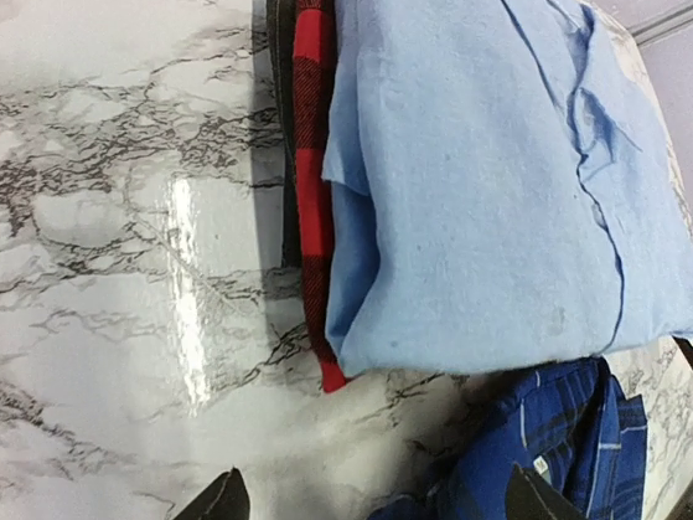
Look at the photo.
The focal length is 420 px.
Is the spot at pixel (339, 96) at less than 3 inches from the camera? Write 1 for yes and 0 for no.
0
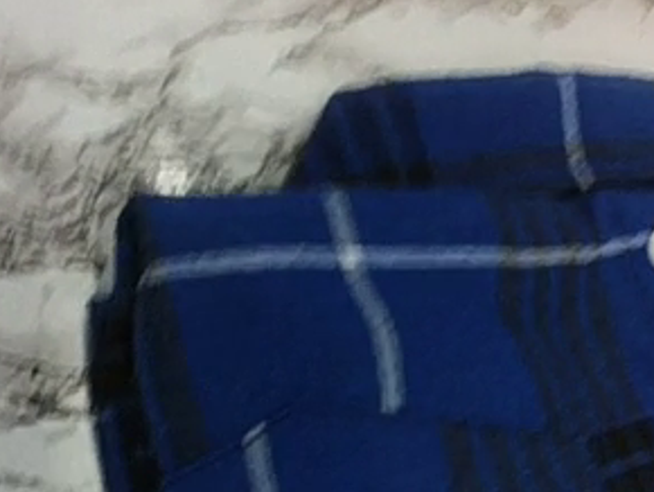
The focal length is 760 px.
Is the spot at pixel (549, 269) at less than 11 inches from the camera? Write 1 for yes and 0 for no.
1
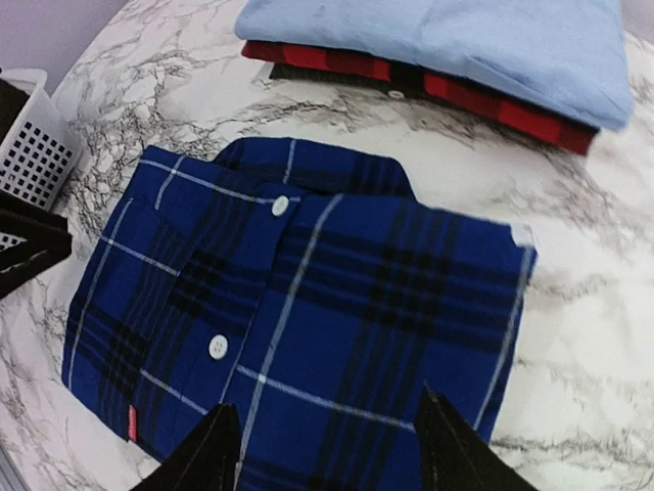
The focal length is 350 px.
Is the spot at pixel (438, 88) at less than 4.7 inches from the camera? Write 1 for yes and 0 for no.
0
